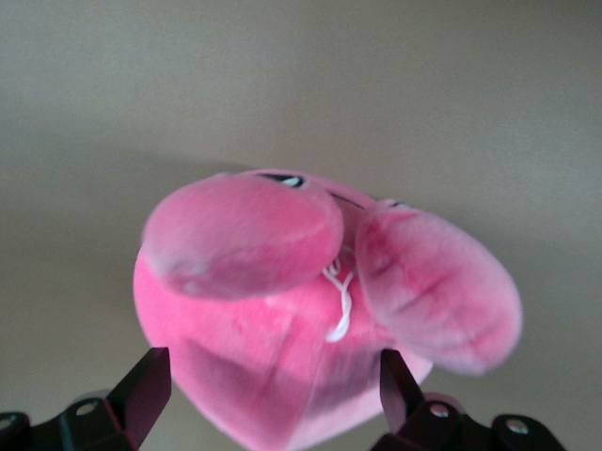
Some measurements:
Operator: In the wrist-mounted camera's frame, is an up or a down shift needed to point at the toy at (278, 277)?
Robot: up
